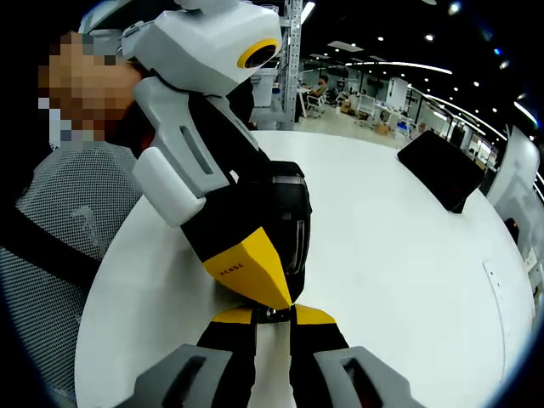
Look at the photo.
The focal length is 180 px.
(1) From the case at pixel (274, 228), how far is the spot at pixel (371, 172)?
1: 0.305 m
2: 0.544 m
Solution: 1
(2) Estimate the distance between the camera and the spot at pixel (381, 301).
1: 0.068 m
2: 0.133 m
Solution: 2
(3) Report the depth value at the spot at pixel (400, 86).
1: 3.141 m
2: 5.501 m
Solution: 1
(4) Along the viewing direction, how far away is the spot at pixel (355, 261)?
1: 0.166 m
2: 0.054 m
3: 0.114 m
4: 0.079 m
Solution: 1
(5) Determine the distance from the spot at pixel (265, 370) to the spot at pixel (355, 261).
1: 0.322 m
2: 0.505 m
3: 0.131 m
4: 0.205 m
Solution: 3
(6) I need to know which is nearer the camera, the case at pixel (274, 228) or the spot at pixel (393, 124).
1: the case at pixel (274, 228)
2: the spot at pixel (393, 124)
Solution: 1
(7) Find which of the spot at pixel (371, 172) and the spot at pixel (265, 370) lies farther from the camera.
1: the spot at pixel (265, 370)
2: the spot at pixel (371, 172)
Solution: 2
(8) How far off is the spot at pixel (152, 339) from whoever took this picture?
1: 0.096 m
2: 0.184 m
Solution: 1
